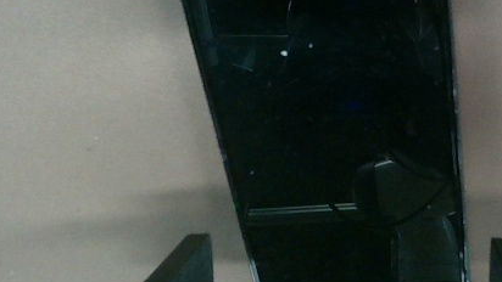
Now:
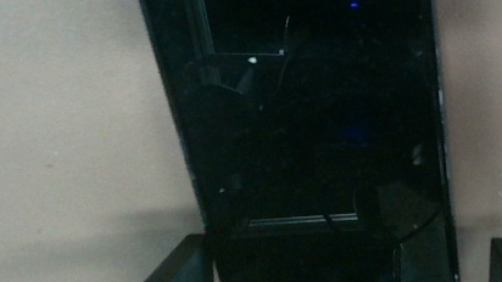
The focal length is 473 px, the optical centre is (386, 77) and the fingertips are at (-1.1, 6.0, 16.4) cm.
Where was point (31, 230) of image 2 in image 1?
[70, 209]
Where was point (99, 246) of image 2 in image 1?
[132, 224]
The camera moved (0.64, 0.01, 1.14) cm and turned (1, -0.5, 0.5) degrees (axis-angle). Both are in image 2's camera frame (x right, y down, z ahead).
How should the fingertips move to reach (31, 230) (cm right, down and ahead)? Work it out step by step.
Match in image 1: (70, 209)
Lens distortion: small
With the camera's turn undone = (70, 209) rotated by (-1, 0.5, -0.5) degrees = (76, 220)
Disparity in x = 76 - 31 = 45 px
Pixels from centre = 76 - 386 = -310 px
Depth = (focal length · move right - pixels from centre · move ahead) / disparity = (473 · 0.64 - (-310) · 1.14) / 45 = (302.72 - (-353.4)) / 45 = 656.12 / 45 = 14.6 cm
Right of the camera ≈ -11.1 cm
Down from the camera ≈ 4.8 cm
Offset = (right, down, depth) - fingertips = (-11.1, 4.8, 14.6) - (-1.1, 6.0, 16.4) = (-10.0, -1.2, -1.8) cm
Is that point where the fingertips would close? no
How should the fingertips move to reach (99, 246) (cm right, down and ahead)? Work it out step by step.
Match in image 1: (132, 224)
Lens distortion: small
With the camera's turn undone = (132, 224) rotated by (-1, 0.5, -0.5) degrees = (137, 235)
Disparity in x = 137 - 99 = 38 px
Pixels from centre = 137 - 386 = -249 px
Depth = (focal length · move right - pixels from centre · move ahead) / disparity = (473 · 0.64 - (-249) · 1.14) / 38 = (302.72 - (-283.86)) / 38 = 586.58 / 38 = 15.4 cm
Right of the camera ≈ -9.5 cm
Down from the camera ≈ 5.6 cm
Offset = (right, down, depth) - fingertips = (-9.5, 5.6, 15.4) - (-1.1, 6.0, 16.4) = (-8.4, -0.4, -1.0) cm
Is that point where the fingertips would close? no
